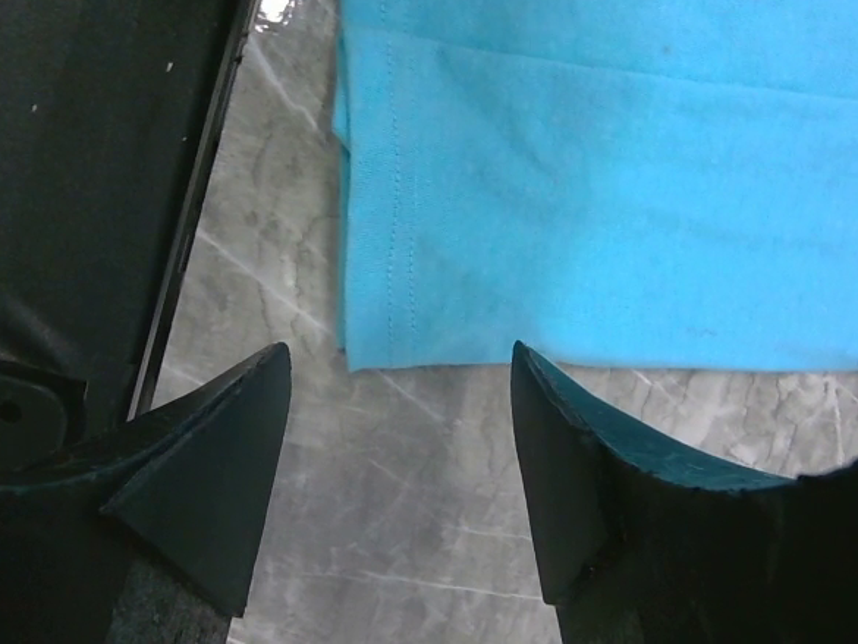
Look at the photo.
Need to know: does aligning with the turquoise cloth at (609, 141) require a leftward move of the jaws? no
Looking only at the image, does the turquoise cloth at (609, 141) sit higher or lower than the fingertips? higher
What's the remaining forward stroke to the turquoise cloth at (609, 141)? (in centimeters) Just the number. 6.0
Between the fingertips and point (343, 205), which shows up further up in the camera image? point (343, 205)
